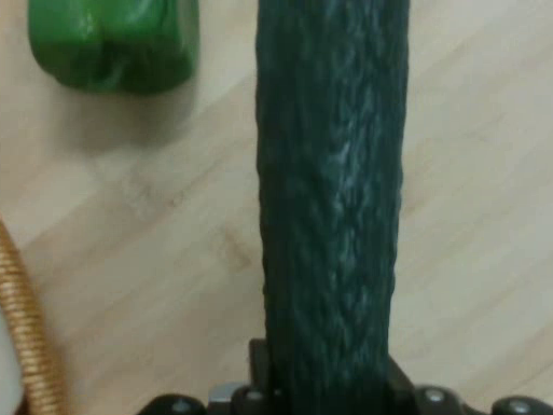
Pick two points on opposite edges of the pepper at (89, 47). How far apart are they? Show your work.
True size ≈ 7.5 cm
Opposite edges: (30, 47), (198, 47)
Size in pixels = 198 - 30 = 168 px
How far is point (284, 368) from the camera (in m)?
0.14
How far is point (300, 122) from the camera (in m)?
0.13
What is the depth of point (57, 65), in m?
0.27
